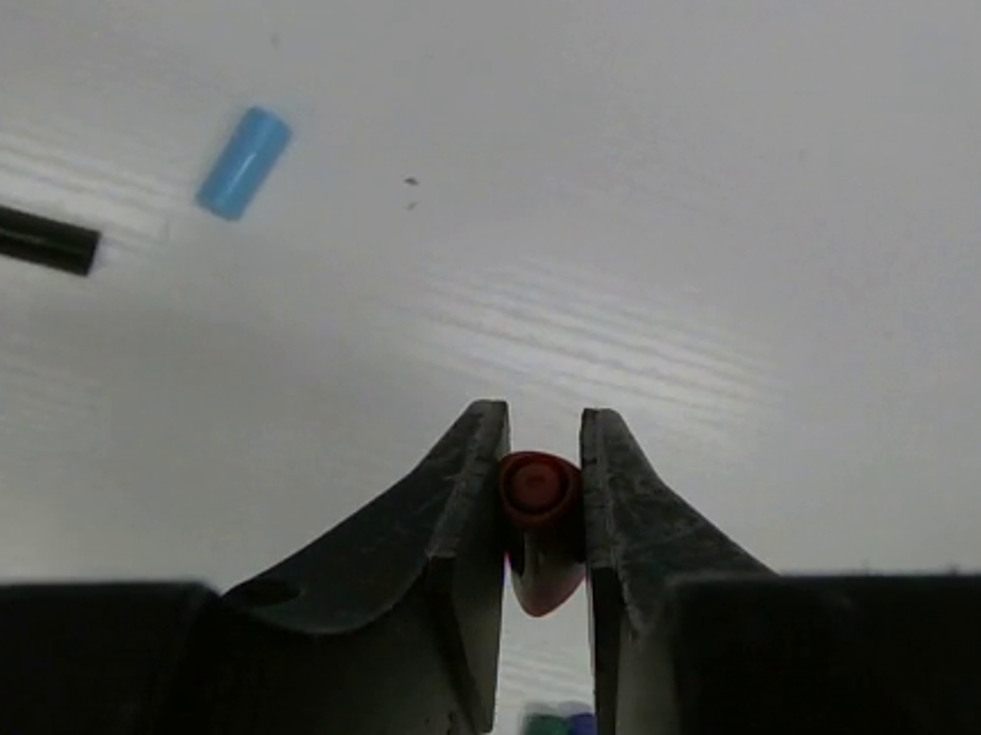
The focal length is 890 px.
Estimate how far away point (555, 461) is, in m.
0.118
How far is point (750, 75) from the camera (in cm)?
31.2
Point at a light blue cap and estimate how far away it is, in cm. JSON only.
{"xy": [260, 141], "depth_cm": 24.0}
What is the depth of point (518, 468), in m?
0.119
